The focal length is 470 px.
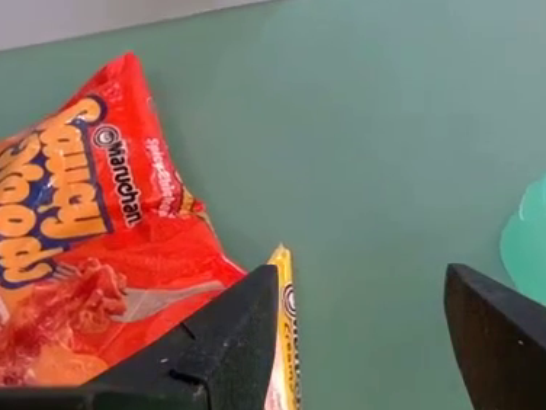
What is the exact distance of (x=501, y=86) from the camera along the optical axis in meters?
0.243

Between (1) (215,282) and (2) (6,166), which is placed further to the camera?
(2) (6,166)

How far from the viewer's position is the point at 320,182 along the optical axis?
0.236 meters

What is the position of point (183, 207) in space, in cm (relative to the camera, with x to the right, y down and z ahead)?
(-3.6, 0.1, 20.0)

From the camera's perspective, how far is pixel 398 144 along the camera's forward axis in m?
0.238

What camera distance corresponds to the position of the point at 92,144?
0.204 metres

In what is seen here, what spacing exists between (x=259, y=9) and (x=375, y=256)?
15.4 cm

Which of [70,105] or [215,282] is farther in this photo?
[70,105]

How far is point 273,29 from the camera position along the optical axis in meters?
0.266

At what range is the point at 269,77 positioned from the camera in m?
0.257

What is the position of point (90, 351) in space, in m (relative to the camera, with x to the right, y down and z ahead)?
(-0.059, 0.048, 0.162)

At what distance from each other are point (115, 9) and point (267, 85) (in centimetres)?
9.3

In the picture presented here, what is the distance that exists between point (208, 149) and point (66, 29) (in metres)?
0.106

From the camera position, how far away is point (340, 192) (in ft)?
0.764

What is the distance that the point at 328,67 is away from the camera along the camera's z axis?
25.6 centimetres

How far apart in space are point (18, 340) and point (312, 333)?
0.113 metres

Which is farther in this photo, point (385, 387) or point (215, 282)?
point (385, 387)

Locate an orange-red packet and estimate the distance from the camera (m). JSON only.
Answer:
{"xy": [55, 271], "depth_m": 0.177}
